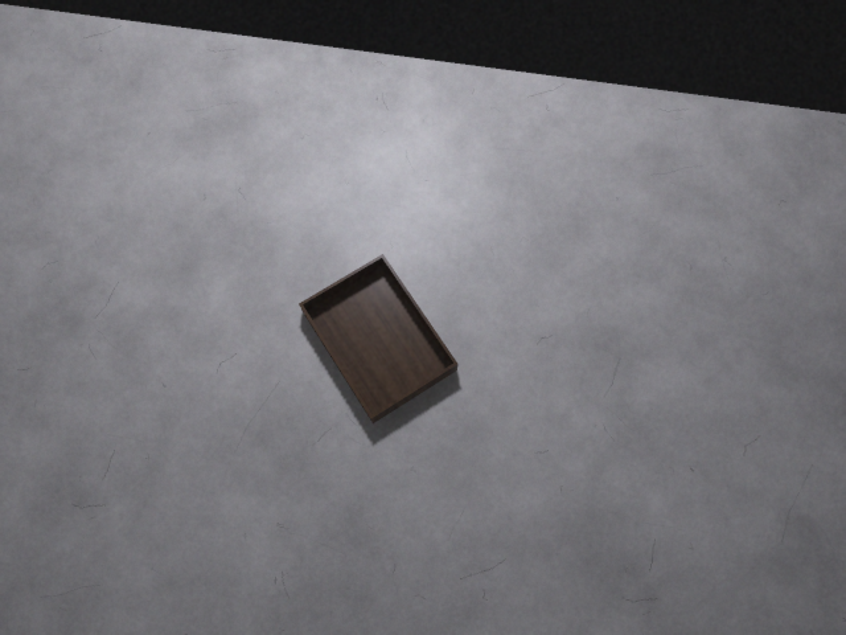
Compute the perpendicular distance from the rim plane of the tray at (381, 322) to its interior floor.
1.6 centimeters
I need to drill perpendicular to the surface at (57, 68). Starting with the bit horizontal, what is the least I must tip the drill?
90°
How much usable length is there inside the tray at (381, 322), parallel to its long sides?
9.8 centimeters
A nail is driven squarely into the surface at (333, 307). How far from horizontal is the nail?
90°
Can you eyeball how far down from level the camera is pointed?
71°
